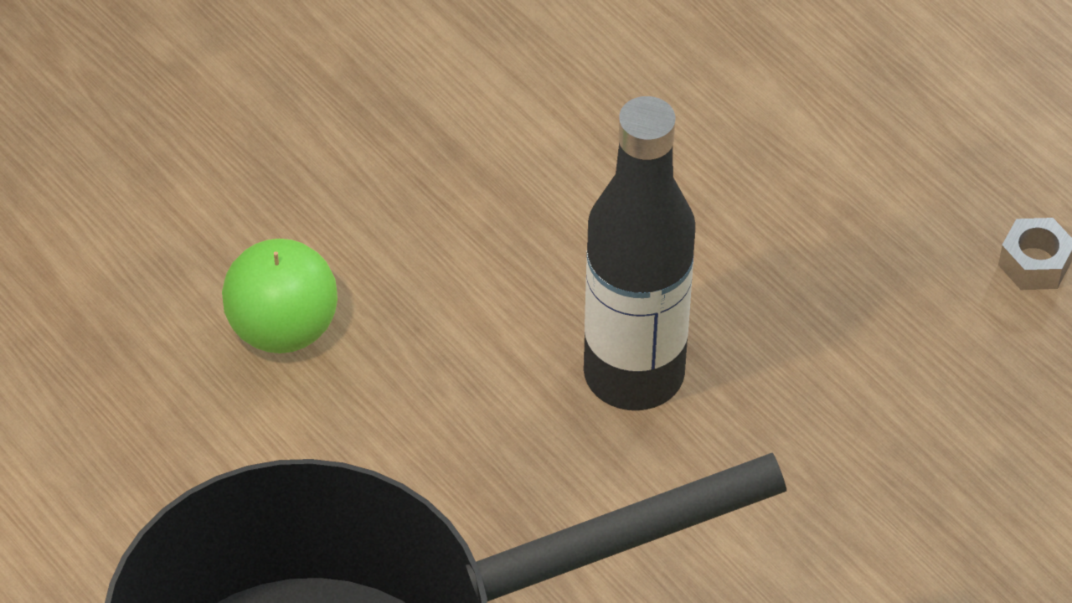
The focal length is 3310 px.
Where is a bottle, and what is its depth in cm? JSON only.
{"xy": [639, 267], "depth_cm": 181.8}
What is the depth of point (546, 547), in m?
1.729
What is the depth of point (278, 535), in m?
1.819
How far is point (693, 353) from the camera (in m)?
1.954
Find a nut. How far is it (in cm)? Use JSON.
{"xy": [1029, 267], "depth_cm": 196.8}
